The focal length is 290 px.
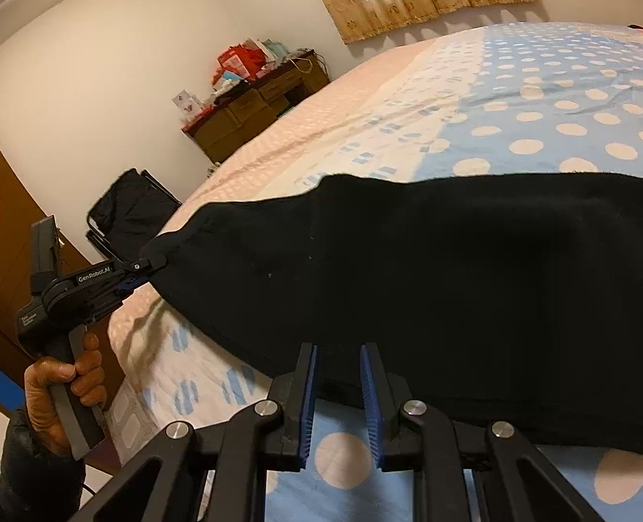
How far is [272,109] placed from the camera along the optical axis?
6.427 ft

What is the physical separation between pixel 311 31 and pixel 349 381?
277.0 cm

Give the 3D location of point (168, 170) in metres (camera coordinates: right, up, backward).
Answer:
(-1.185, 0.713, -1.966)

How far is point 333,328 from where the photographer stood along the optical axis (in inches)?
5.87

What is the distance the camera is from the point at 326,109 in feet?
1.758

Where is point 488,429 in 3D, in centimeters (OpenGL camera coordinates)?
(4.4, -4.5, -5.9)

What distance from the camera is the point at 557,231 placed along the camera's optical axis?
0.351ft

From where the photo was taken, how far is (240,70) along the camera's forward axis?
2015 millimetres

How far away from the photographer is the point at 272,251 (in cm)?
22.5

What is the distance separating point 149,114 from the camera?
1.763 meters

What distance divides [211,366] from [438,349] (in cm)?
14.6

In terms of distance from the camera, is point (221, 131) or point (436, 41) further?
point (221, 131)

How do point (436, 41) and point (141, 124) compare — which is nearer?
point (436, 41)

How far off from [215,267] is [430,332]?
0.193m

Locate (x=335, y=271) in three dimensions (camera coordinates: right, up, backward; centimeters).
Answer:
(0.8, -0.6, -17.0)

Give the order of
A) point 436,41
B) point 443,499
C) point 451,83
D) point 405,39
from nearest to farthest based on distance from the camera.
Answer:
point 443,499
point 451,83
point 436,41
point 405,39

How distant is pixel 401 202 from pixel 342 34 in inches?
96.70

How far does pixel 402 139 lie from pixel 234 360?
25.0cm

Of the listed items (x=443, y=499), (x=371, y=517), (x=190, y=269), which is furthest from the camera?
(x=190, y=269)

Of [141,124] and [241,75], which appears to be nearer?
[141,124]

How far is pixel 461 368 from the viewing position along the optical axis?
0.104m

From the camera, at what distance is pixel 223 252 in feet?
0.850

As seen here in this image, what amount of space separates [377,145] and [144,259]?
28.6 centimetres
